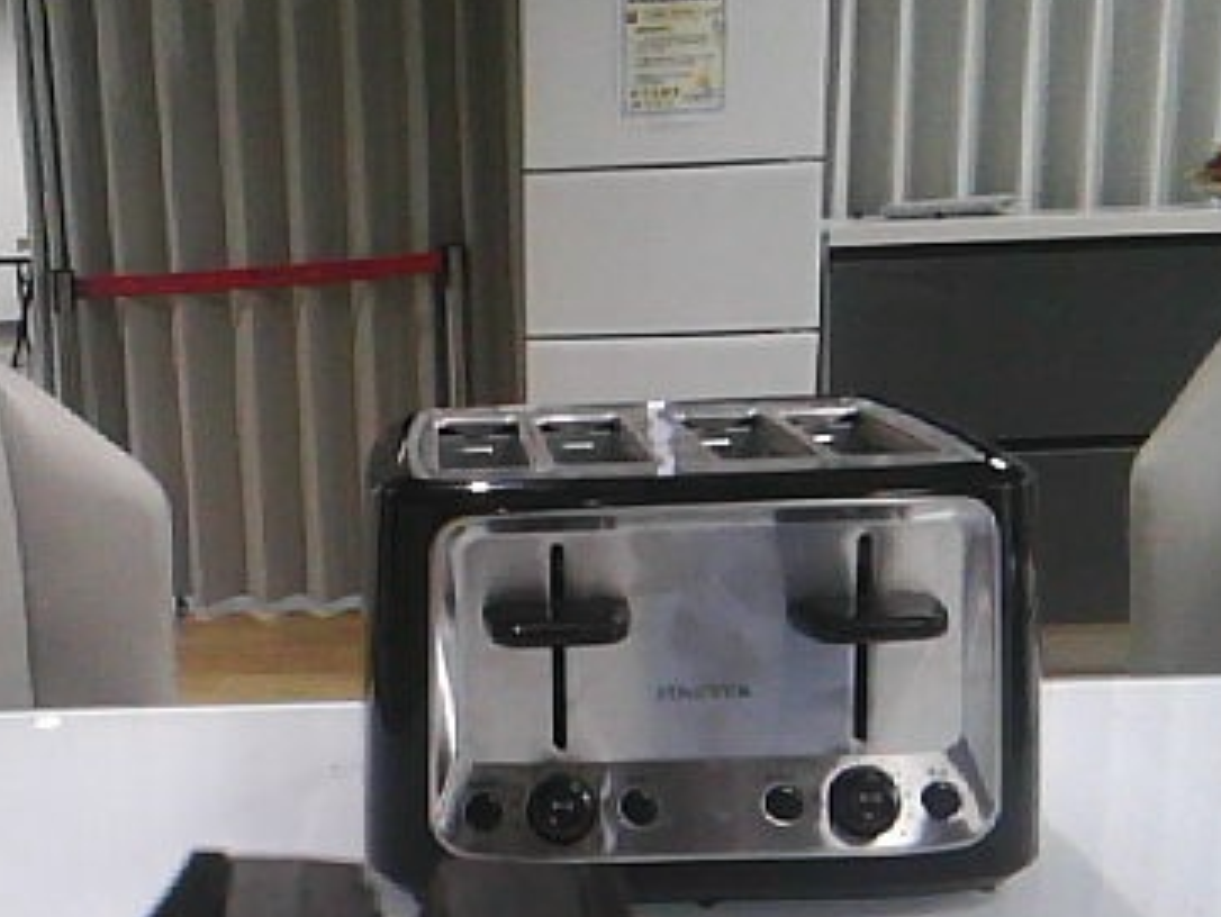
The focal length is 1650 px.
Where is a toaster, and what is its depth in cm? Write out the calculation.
Location: (706, 645)
Opposite edges: (369, 648), (1033, 648)
Apparent span = 1033 - 369 = 664 px
Actual span ≈ 25.3 cm
Distance = focal length × actual span / apparent span = 1650 × 25.3 / 664 = 62.9 cm
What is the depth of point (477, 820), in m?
0.641
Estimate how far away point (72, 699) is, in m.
1.687
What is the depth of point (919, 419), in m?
0.738
